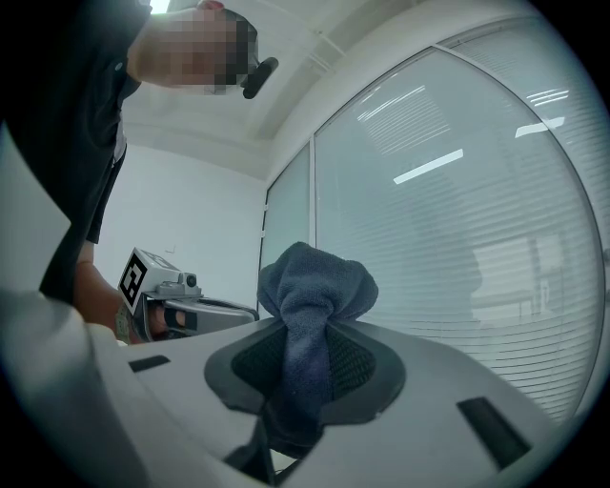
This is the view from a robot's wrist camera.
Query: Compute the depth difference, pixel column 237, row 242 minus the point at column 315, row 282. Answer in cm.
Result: From the camera, pixel column 237, row 242 is more distant than the point at column 315, row 282 by 134.7 cm.
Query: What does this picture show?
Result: It shows a gripper's view of a bunched-up blue fabric item, with a person at the left and a glass wall with blinds behind.
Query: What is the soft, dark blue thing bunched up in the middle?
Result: It is a piece of cloth that looks like a towel.
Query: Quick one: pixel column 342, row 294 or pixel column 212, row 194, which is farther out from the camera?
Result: For pixel column 212, row 194 versus pixel column 342, row 294, the deeper object is pixel column 212, row 194.
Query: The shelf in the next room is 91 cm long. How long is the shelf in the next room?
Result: 91 cm
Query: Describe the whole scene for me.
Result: A wide-angle view from a gripper shows a dark blue cloth held in its grey and black jaws, inside a white room with glass partitions and blinds. On the left, a person in dark clothing with a blurred face leans in, holding another grey device with a black-and-white square marker on it.
